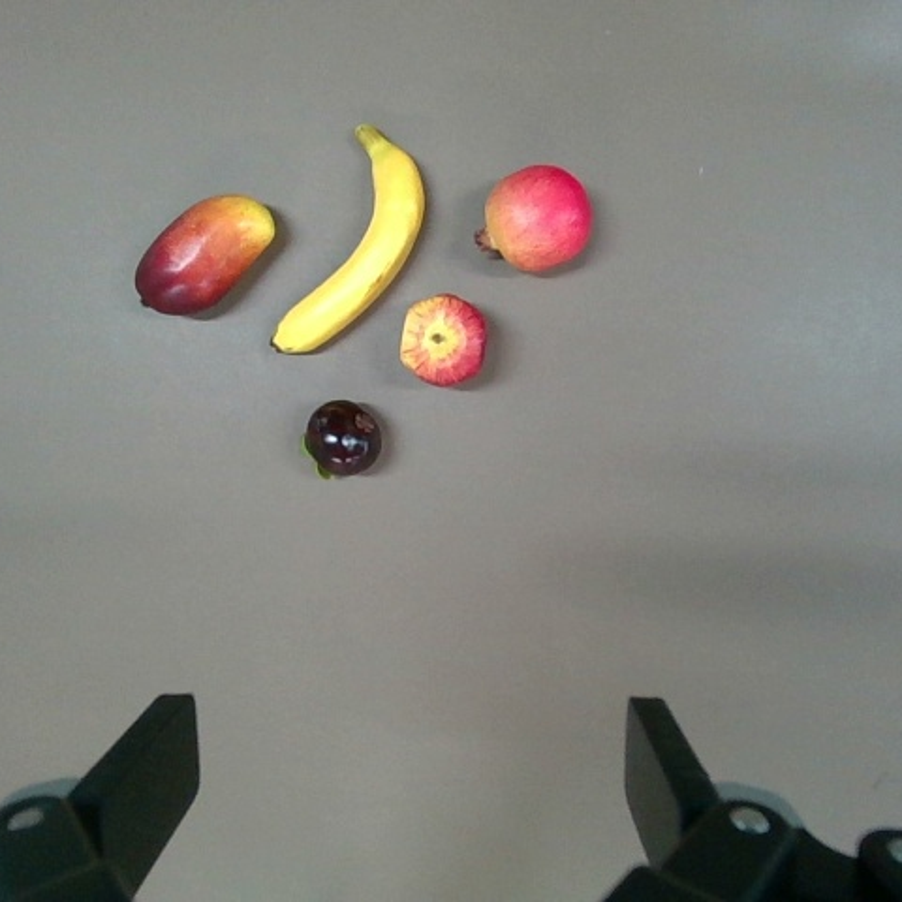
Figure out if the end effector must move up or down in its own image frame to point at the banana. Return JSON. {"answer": "up"}
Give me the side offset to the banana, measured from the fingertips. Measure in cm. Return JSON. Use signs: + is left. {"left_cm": 5.5}
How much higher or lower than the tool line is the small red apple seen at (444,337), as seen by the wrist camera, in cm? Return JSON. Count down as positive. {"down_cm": -11.9}
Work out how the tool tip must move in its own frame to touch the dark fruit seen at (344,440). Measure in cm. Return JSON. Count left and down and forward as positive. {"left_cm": 7.7, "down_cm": -4.1, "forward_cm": 40.4}
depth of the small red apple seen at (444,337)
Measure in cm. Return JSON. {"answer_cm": 53.7}
